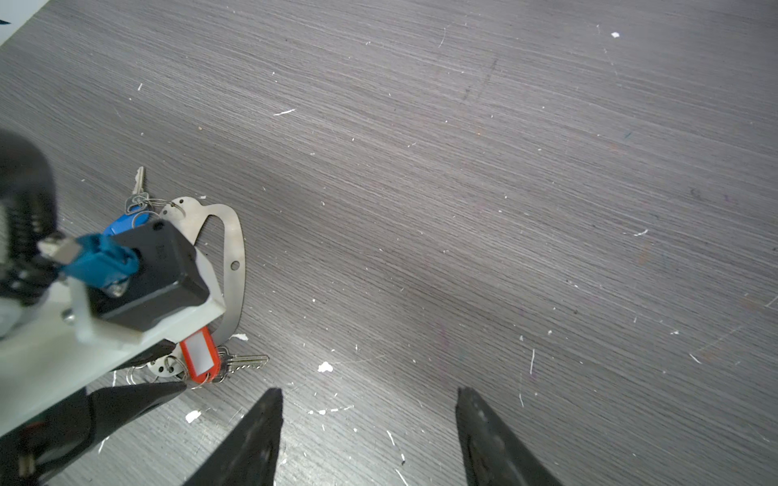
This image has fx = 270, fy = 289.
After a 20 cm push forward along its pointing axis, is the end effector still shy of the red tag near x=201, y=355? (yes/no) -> no
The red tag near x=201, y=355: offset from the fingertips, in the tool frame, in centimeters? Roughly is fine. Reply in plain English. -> The TCP reaches the red tag near x=201, y=355 after a tool-frame translation of 13 cm to the left, 8 cm down and 10 cm forward.
